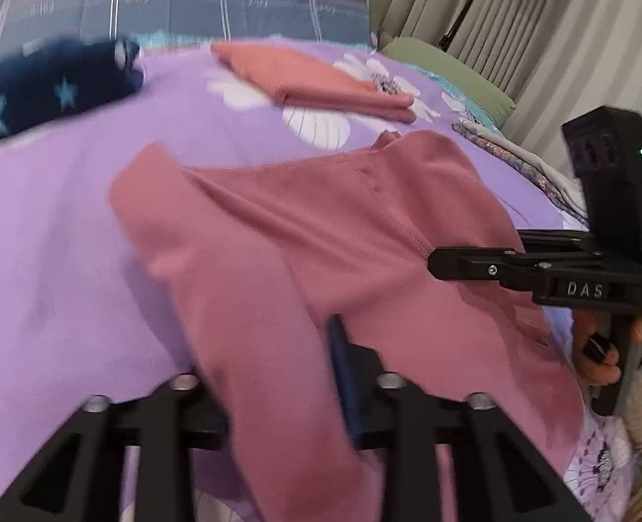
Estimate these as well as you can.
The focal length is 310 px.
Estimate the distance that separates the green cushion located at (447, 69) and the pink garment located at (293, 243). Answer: Around 107.5 cm, point to point.
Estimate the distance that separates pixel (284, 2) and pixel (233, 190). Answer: Around 92.9 cm, point to point.
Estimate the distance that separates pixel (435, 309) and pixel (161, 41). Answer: Around 73.9 cm, point to point.
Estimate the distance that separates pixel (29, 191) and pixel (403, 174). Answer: Around 23.5 cm, point to point.
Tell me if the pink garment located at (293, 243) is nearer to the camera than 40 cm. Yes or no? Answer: yes
